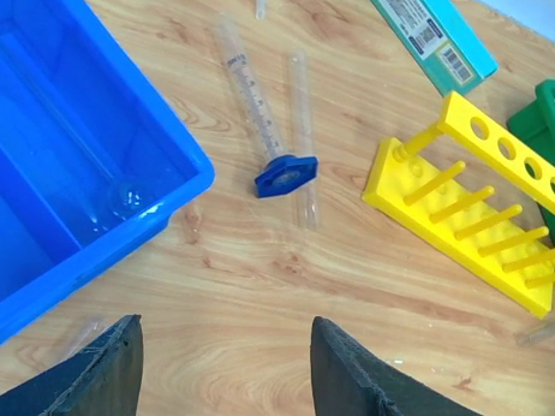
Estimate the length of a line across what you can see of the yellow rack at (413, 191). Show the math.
Real span ≈ 11.6 cm
Edges: (459, 263), (539, 156)
Apparent span = √((539 − 459)² + (263 − 156)²) = 134 px
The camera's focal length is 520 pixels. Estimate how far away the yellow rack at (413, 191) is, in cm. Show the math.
Distance = focal length × real span / apparent span = 520 × 11.6 / 134 = 45.0 cm
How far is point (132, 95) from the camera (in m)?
0.319
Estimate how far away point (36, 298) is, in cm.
25.2
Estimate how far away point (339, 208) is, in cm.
46.5
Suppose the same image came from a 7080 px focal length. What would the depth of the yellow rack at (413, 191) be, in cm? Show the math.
Distance = focal length × real span / apparent span = 7080 × 11.6 / 134 = 612.9 cm
